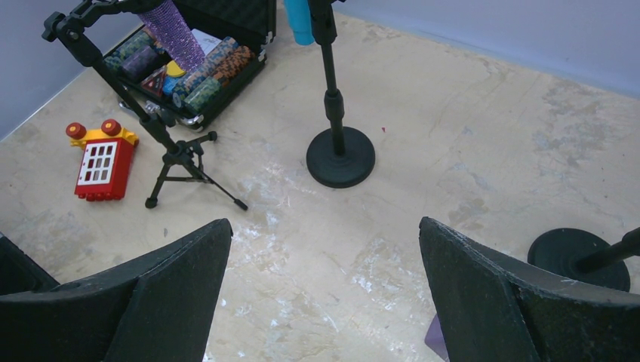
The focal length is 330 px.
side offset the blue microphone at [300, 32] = 24 mm left.
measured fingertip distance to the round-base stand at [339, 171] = 358 mm.
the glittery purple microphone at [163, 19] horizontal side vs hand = Left.
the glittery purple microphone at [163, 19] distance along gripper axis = 275 mm.
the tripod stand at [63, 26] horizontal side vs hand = Left.
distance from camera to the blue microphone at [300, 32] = 347 mm.
